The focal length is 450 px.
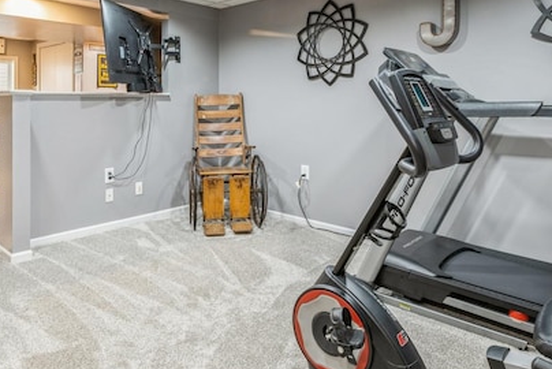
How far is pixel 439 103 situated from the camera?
1780mm

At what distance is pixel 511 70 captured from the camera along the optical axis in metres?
3.13

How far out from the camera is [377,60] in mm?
3750

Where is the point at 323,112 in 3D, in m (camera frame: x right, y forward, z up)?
(0.42, 4.14, 0.67)

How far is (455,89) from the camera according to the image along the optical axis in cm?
273

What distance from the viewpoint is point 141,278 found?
300 cm

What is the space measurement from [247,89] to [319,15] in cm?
109

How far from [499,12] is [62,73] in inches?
222

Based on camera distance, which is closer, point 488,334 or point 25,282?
point 488,334

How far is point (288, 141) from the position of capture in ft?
14.5

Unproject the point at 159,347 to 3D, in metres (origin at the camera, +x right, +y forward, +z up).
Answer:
(-0.58, 2.20, -0.79)

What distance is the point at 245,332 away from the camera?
2.39 m

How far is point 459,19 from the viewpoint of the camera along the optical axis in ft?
10.8

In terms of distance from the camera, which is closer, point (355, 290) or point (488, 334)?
point (355, 290)

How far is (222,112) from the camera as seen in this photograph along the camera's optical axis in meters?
4.57

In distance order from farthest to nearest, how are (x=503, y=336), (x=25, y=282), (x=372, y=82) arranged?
(x=25, y=282)
(x=503, y=336)
(x=372, y=82)

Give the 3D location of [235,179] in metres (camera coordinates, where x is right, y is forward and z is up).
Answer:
(-0.38, 4.07, 0.05)

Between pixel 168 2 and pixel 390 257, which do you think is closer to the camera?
pixel 390 257

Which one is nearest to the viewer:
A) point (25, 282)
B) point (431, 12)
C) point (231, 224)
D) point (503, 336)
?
point (503, 336)

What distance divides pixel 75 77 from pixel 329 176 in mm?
4265

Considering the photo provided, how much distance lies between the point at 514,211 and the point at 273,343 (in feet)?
6.33

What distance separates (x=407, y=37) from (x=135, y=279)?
8.99 feet

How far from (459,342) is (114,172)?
299cm
